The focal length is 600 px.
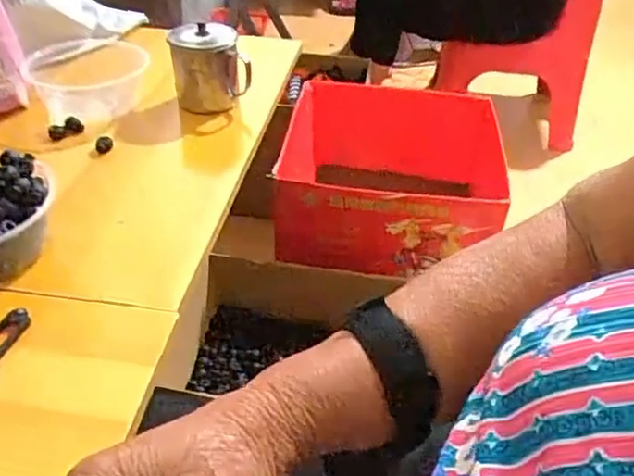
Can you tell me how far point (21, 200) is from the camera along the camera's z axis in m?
0.491

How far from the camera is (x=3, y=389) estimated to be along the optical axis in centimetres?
41.0

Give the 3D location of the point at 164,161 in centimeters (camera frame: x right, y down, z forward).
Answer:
(-17.1, -8.6, 67.8)

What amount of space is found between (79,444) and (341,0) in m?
2.359

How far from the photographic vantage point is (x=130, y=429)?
0.406 meters

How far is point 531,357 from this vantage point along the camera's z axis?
0.213m

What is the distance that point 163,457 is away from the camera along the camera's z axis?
238 mm

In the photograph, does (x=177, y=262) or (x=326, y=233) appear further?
(x=326, y=233)

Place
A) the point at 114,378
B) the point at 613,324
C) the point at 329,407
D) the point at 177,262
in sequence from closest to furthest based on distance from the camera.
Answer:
the point at 613,324
the point at 329,407
the point at 114,378
the point at 177,262

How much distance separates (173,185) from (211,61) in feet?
0.509

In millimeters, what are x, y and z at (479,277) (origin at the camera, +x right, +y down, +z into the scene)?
(81, 20, 302)

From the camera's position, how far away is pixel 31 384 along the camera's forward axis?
1.361 ft

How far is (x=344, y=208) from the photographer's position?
2.984 feet

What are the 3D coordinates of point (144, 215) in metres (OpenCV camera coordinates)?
(-0.184, -0.024, 0.646)

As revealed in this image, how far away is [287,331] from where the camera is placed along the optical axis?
3.112 ft

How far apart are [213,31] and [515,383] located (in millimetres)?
598

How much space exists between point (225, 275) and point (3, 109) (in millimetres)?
370

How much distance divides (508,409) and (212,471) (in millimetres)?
115

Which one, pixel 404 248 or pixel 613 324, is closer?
pixel 613 324

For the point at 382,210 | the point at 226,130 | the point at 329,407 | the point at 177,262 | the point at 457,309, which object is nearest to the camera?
the point at 329,407

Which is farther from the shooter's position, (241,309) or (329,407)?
(241,309)

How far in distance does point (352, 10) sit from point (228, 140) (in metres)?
1.939

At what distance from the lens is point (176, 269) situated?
638mm
